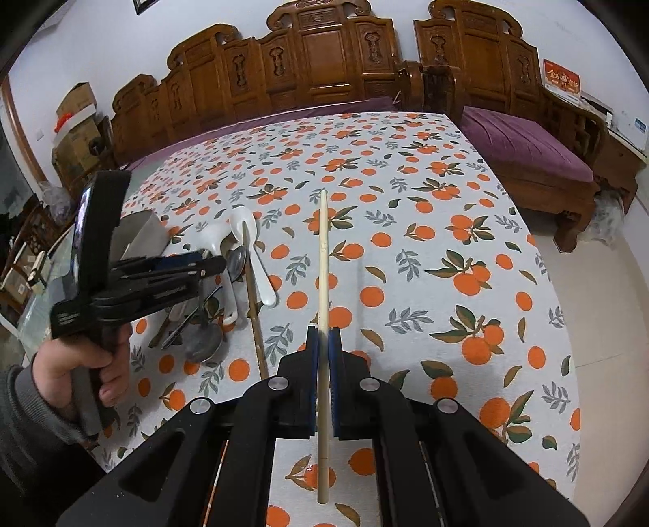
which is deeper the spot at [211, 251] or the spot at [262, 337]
spot at [211, 251]
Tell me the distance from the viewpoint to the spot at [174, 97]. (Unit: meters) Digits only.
1.07
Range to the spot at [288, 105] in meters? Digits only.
1.06
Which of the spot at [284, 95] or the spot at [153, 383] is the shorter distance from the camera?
spot at [153, 383]
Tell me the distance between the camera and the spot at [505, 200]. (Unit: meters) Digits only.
0.26
